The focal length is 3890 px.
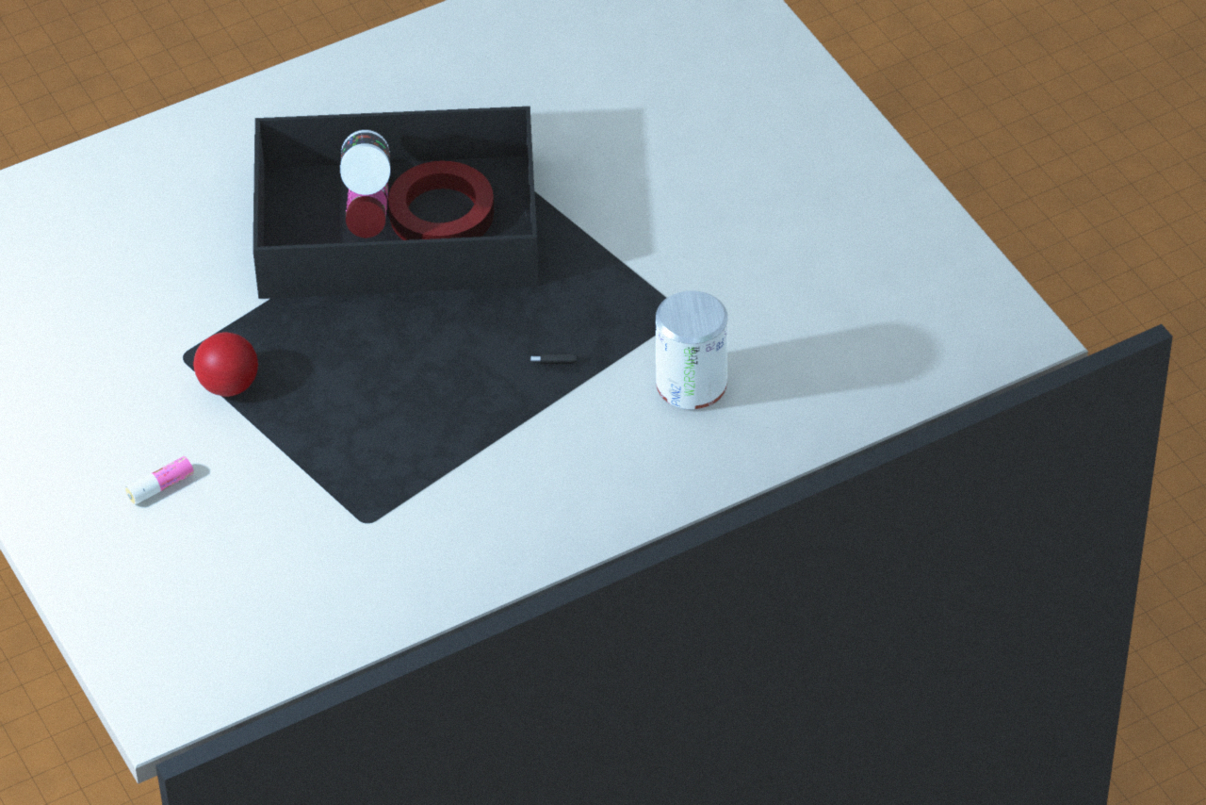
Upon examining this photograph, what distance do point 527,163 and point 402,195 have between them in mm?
153

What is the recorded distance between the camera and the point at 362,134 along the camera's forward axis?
13.621 ft

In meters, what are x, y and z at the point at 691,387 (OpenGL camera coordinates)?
(0.091, 0.015, -4.014)

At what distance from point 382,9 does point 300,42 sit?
133 mm

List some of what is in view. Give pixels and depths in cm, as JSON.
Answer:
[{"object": "can", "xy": [692, 350], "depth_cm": 397.1}, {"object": "bottle", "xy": [365, 162], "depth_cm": 409.2}]

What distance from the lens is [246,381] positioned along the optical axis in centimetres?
403.3

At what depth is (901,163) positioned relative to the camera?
4.281 m

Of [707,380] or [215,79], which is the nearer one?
[707,380]

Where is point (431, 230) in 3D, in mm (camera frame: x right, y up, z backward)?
(-184, 185, -4183)

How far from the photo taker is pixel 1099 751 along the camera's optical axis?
174.64 inches

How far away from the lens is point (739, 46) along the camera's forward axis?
440.9 centimetres

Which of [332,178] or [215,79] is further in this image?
[215,79]

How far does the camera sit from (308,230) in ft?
13.844

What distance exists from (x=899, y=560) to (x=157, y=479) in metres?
0.760

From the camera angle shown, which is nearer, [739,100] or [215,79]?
[739,100]

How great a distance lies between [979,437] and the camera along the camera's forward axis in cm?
387.6

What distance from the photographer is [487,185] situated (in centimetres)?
422.8

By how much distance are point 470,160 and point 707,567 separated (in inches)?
27.60
